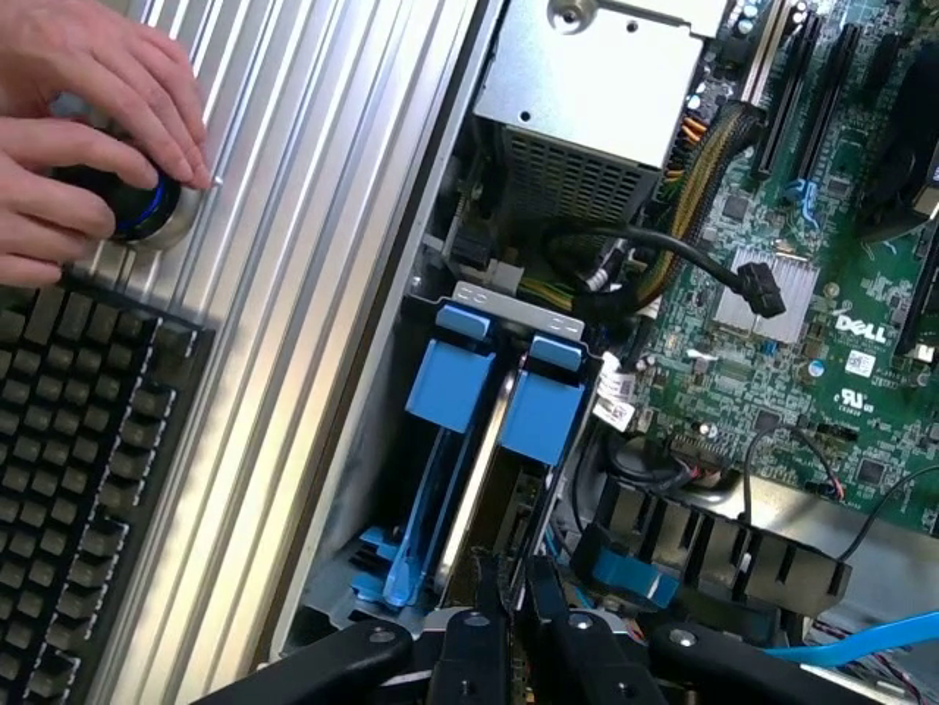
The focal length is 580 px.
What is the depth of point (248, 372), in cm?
36.8
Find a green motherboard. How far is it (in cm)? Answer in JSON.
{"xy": [722, 382], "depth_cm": 31.5}
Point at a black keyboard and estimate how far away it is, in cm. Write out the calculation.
Position in the image: (99, 367)
Edge pixels: (106, 291), (106, 639)
Size in the image = 639 - 291 = 348 px
Physical size ≈ 21.6 cm
Depth = focal length × physical size / size in the image = 580 × 21.6 / 348 = 36.0 cm
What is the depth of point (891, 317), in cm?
30.7
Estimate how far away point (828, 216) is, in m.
0.313
